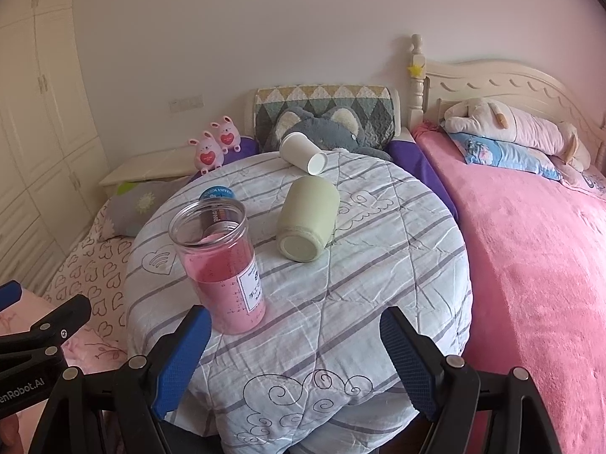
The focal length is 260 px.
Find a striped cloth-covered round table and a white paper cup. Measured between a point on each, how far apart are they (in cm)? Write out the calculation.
Striped cloth-covered round table: at (383, 274), depth ≈ 30.0 cm
White paper cup: at (302, 153), depth ≈ 50.1 cm
Gap across the image ≈ 23.6 cm
Depth gap = 50.1 - 30.0 = 20.1 cm
Total distance = sqrt(gap across the image^2 + depth gap^2) = sqrt(23.6^2 + 20.1^2) = 31.0 cm
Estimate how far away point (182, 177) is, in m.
1.212
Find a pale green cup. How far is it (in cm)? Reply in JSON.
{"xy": [308, 219], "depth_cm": 31.2}
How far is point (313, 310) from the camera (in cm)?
27.6
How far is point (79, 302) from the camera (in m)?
0.115
